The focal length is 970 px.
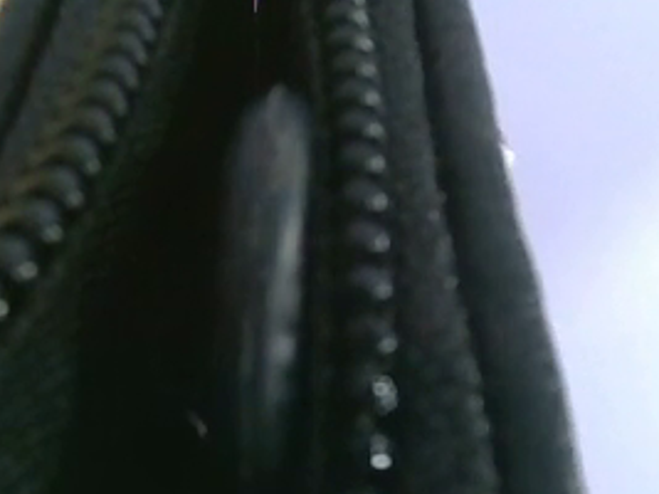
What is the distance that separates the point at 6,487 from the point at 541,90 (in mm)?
756

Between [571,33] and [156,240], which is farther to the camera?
[571,33]

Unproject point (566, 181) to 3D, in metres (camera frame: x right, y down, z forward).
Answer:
(0.190, -0.051, 0.782)

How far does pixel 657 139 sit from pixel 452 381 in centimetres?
74.6

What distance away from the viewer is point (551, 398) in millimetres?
62

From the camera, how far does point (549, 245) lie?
791mm

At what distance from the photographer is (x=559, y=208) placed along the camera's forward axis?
785 mm

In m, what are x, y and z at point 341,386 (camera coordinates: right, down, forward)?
(0.001, 0.009, 0.063)

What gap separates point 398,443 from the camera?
0.201ft

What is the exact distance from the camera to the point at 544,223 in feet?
2.592

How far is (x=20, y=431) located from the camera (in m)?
0.063

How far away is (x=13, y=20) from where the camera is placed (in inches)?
2.93

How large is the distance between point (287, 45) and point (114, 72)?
0.016 metres

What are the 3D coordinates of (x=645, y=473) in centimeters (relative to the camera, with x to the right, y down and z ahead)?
(26.6, 19.0, 79.1)

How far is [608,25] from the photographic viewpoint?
30.01 inches

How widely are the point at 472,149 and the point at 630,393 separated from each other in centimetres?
76.5

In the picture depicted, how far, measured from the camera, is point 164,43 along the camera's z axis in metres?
0.078

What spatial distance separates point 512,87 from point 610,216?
129 millimetres

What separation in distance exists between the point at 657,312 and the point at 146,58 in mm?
755
